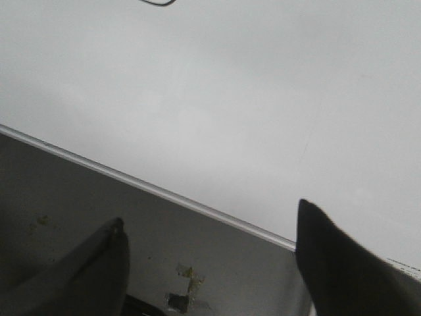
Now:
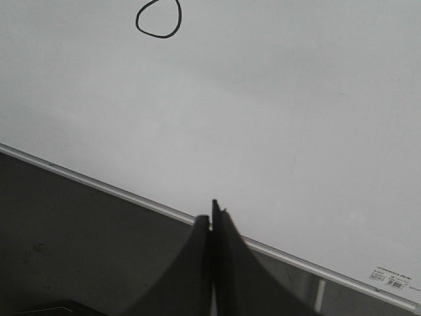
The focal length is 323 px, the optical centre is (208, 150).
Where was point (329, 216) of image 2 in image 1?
[340, 205]
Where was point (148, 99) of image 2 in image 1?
[147, 76]
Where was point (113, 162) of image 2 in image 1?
[111, 142]
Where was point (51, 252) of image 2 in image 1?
[55, 225]
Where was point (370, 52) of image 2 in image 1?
[399, 27]
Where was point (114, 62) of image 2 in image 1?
[109, 34]
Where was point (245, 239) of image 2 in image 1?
[249, 225]
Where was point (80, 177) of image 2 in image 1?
[77, 156]
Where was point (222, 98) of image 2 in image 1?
[228, 76]
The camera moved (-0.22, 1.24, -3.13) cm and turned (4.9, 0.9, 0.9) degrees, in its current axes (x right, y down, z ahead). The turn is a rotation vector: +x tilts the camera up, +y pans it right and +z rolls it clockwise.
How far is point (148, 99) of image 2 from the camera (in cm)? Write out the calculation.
In image 1: (147, 76)
Lens distortion: small
Corrected for the turn = (147, 76) rotated by (-4.9, -0.9, -0.9) degrees = (142, 105)
Disparity in x = 142 − 148 = -6 px, too small to triangulate
Estimated depth ≈ 42.2 cm
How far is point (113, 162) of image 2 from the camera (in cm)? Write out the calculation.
In image 1: (111, 142)
Lens distortion: small
Corrected for the turn = (111, 142) rotated by (-4.9, -0.9, -0.9) degrees = (105, 171)
Disparity in y = 171 − 162 = 9 px, too small to triangulate
Estimated depth ≈ 49.1 cm
